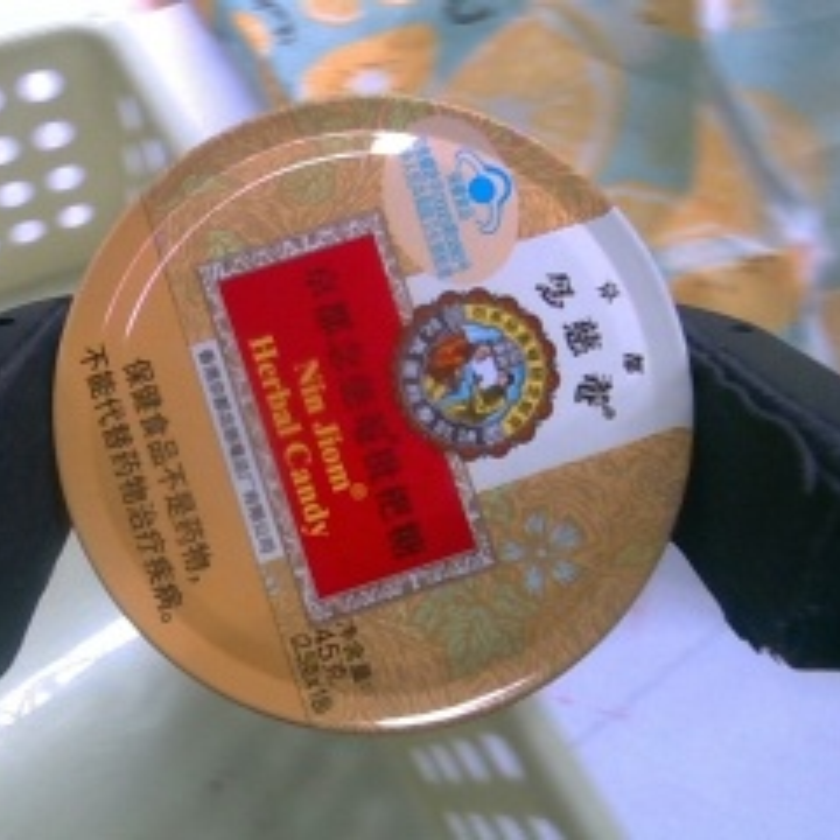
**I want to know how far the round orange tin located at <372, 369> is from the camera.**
0.076 meters

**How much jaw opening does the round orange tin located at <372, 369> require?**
0.064 meters

